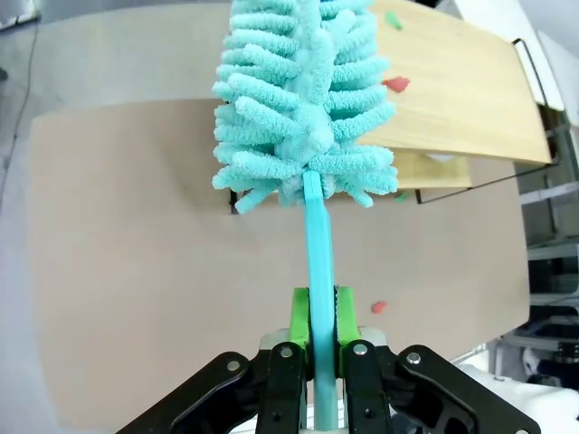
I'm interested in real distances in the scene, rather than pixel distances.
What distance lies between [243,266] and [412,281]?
354 mm

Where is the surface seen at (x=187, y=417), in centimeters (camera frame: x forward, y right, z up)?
(7.9, -2.9, -5.6)

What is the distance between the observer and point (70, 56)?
130.2 centimetres

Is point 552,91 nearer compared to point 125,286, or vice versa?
point 125,286

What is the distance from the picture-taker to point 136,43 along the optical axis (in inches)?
55.85

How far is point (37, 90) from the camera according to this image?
1.234 meters

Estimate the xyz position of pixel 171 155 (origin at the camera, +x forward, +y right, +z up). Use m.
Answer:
(0.551, -0.211, 0.119)

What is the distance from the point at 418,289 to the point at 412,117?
1.550 ft

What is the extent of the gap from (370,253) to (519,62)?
17.69 inches

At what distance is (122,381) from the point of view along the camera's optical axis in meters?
0.475

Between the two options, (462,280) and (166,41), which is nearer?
(462,280)

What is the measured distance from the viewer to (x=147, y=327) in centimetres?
50.3

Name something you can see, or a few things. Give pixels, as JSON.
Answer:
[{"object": "teal duster", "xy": [303, 100]}]

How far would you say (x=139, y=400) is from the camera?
478 millimetres

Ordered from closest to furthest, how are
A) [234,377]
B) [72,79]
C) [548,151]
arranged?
[234,377] → [548,151] → [72,79]

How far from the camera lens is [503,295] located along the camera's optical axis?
28.98 inches

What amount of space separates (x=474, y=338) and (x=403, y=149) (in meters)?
0.647

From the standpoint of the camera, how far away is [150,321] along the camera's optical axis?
50.6 cm
